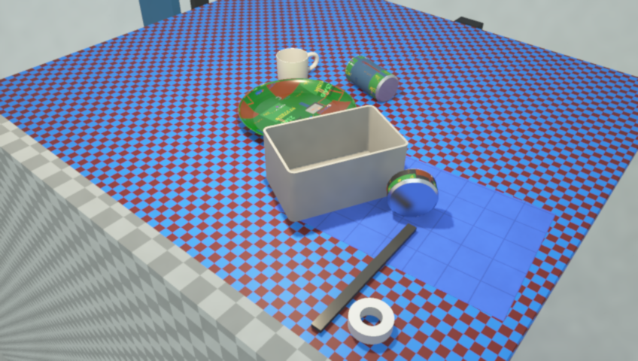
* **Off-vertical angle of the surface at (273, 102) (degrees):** 90 degrees
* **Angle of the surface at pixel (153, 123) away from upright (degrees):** 90 degrees
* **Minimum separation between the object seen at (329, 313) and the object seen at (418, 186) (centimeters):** 1.9 cm
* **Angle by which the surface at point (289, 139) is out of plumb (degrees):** 0 degrees
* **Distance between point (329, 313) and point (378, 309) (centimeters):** 6.8 cm
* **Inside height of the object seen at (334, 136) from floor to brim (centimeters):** 10.1 cm
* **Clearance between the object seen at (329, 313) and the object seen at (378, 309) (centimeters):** 1.3 cm
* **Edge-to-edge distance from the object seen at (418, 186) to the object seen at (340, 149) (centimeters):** 1.8 cm
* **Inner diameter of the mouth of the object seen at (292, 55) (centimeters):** 7.2 cm
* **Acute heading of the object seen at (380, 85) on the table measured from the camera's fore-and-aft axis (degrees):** 35 degrees
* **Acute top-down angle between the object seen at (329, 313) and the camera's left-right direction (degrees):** 51 degrees
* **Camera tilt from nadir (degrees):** 50 degrees
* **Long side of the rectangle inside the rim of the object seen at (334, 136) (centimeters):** 21.0 cm
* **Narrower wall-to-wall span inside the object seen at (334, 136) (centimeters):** 13.2 cm
